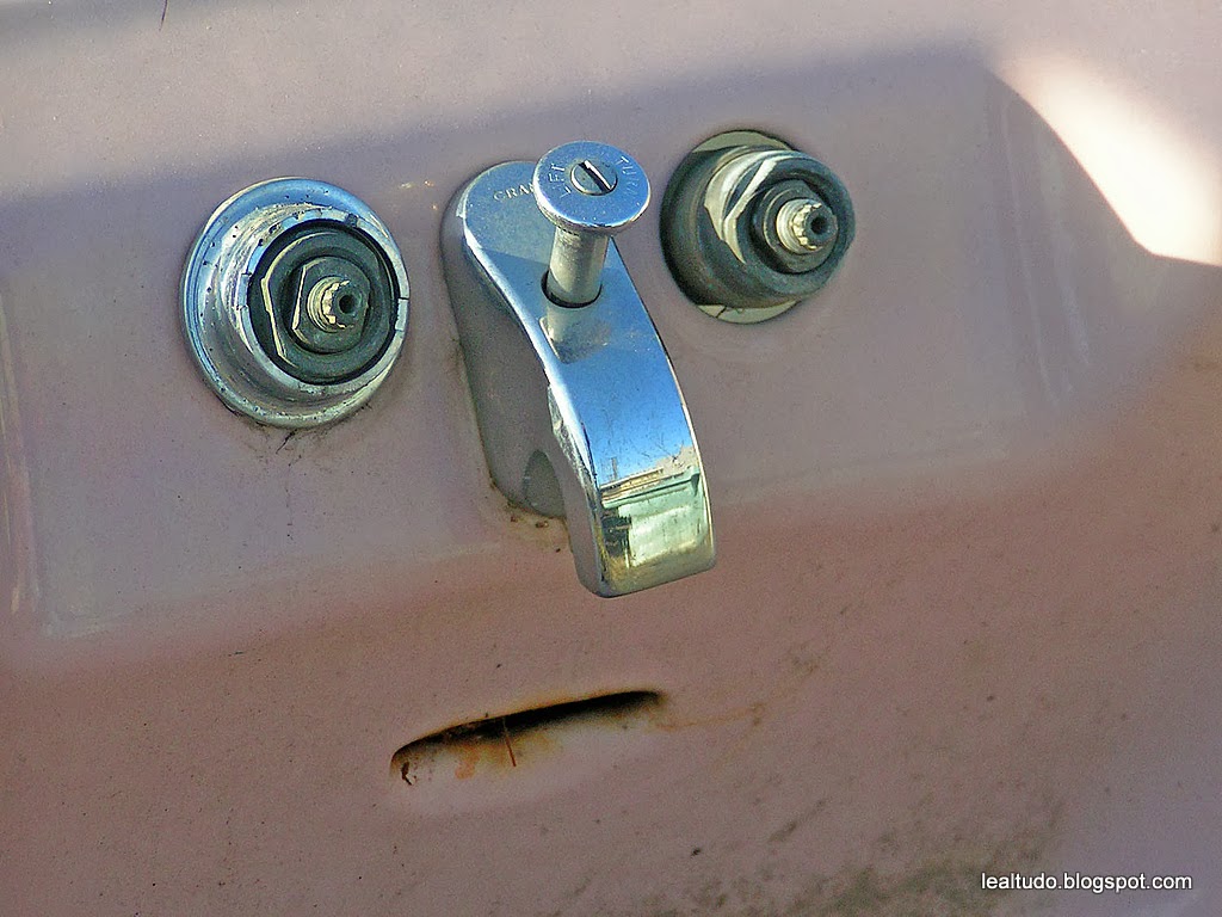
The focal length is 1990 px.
- How wide does the round metal cap measure? (in cm) Answer in JSON.
- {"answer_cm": 2.4}
- What's your best estimate of how long the drain slot is? (in cm) Answer in JSON.
- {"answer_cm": 7.1}
- How wide is the chrome faucet spout at x=574, y=375 from the gripper's point of view? (in cm) Answer in JSON.
- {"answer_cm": 4.2}
- Which is nearer to the camera, would you say: the round metal cap or the drain slot? Answer in JSON.
- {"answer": "round metal cap"}
- camera to the chrome faucet spout at x=574, y=375 distance pls
(in cm) Answer in JSON.
- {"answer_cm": 42.3}
